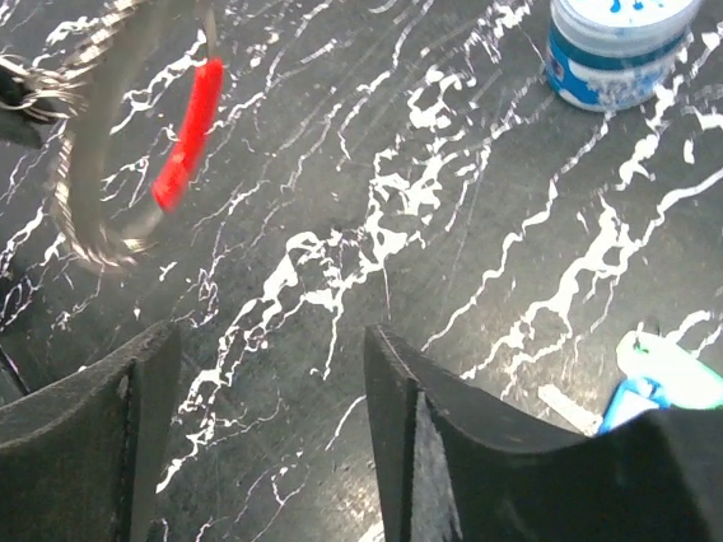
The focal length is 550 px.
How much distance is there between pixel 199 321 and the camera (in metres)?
0.346

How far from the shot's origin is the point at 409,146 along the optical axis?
344 millimetres

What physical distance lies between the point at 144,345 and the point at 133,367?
17mm

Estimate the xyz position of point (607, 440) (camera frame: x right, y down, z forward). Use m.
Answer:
(0.018, 0.012, 0.043)

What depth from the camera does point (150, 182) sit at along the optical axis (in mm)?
385

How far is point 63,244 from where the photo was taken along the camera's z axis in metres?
0.390

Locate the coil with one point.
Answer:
[92, 200]

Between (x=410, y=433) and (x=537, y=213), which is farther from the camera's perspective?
(x=537, y=213)

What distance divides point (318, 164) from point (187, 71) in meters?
0.142

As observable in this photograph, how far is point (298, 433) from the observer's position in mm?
312

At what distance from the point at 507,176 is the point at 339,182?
0.100m

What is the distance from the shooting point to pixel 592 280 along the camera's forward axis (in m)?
0.298

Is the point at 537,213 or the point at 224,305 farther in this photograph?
the point at 224,305

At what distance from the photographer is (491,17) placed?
1.165ft

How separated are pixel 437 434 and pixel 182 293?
1.004ft

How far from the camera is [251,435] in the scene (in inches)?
12.50

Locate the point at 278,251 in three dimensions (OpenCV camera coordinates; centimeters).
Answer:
(-5.3, -1.2, 34.6)

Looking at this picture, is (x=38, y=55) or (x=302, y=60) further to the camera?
(x=38, y=55)
